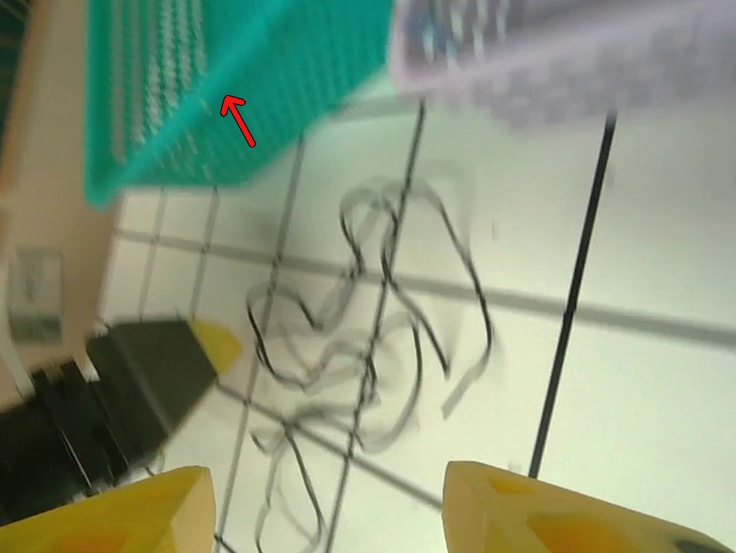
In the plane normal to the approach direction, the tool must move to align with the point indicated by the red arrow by 4.9 centimeters left and 4.7 centimeters up.
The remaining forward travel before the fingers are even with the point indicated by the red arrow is 21.4 centimeters.
